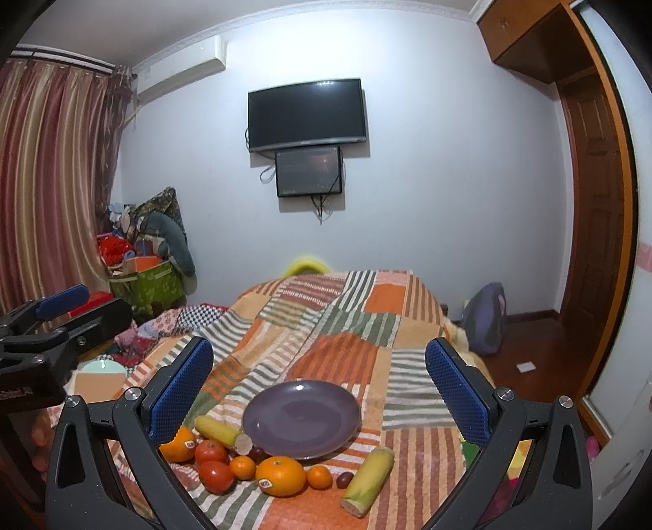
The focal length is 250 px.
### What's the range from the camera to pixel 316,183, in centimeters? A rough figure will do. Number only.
142

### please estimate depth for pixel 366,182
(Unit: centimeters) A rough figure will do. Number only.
145

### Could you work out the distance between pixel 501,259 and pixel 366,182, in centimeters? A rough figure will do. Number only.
111

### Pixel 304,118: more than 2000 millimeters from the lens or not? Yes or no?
No

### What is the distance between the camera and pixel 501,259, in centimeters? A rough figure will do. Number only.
145

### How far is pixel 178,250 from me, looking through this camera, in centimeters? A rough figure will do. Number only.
161

